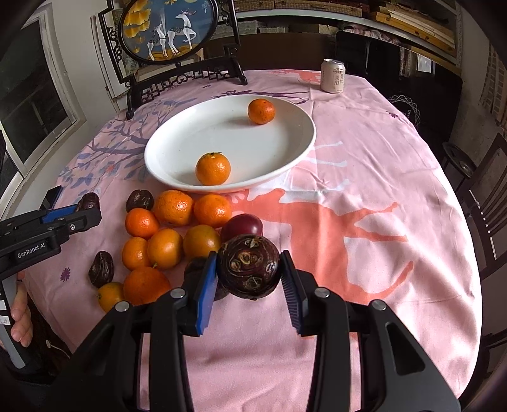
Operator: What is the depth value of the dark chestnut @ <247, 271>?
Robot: ~0.101 metres
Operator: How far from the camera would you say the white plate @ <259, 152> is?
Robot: ~0.263 metres
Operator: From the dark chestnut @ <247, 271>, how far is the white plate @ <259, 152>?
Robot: ~0.196 metres
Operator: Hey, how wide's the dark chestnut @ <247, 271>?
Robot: ~0.034 metres
